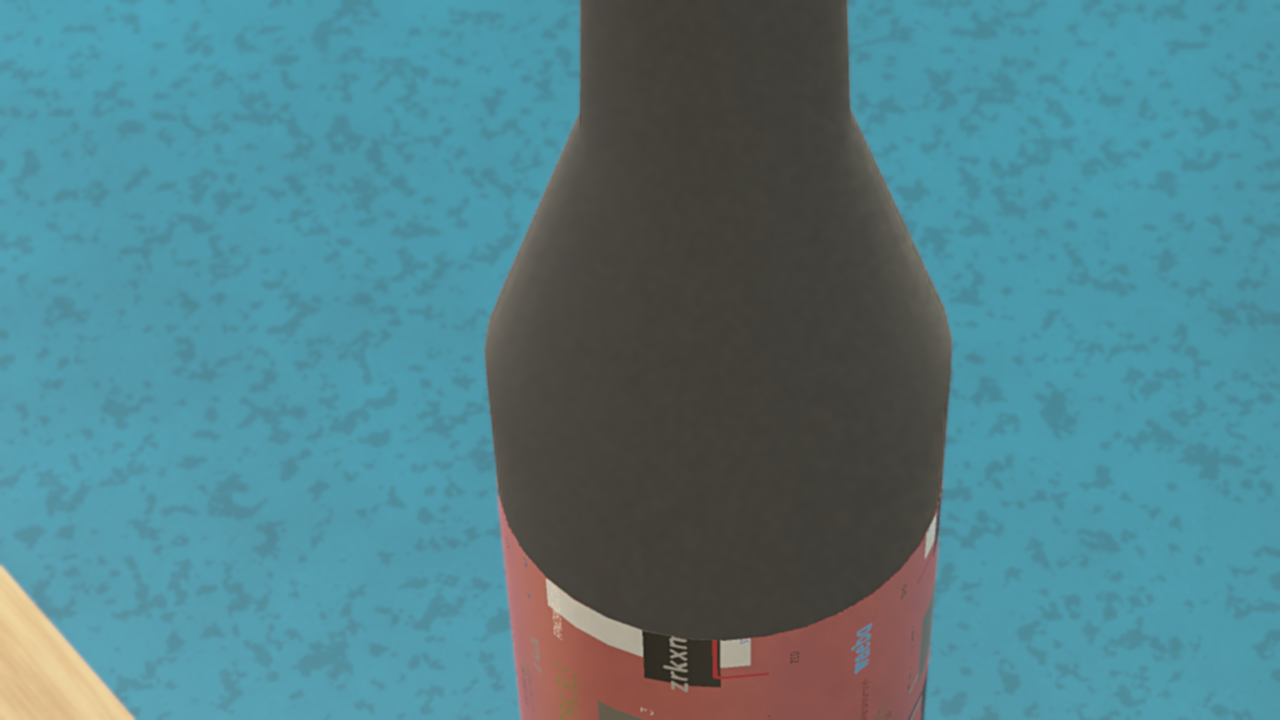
Measured from the camera, point (824,233) is 32.7 cm away.
The nearer to the camera, of point (104,170) and point (803,570), is point (803,570).
The segment joining point (548,156) and point (104,170) has a length of 9.3 cm.
From where the picture was taken, point (421,631) is about 50.3 cm away.
